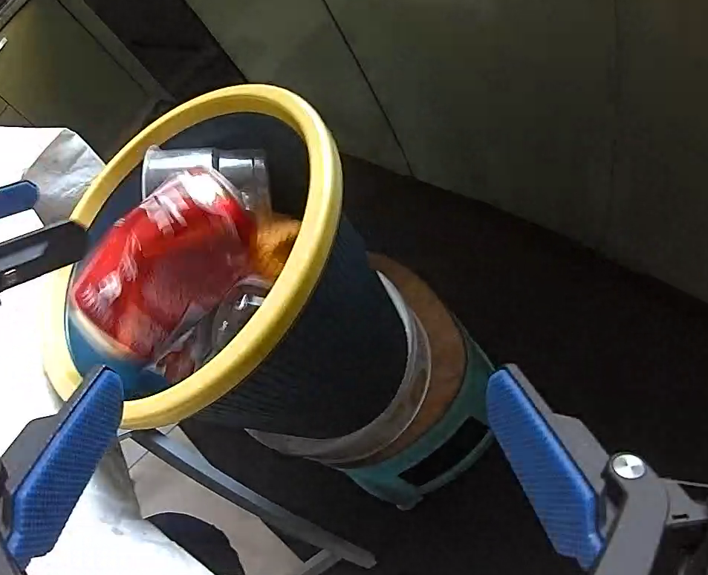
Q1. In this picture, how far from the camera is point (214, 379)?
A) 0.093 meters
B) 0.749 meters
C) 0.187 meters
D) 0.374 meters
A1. C

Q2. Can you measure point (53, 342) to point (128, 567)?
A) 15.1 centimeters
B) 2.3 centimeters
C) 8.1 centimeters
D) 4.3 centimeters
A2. A

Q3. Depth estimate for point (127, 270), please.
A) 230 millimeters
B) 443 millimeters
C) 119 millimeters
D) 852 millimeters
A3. A

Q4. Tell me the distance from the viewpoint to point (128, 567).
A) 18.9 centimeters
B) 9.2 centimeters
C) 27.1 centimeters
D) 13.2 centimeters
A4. A

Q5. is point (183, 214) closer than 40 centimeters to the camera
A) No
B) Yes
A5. B

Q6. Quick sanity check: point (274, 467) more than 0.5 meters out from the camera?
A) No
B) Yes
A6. B

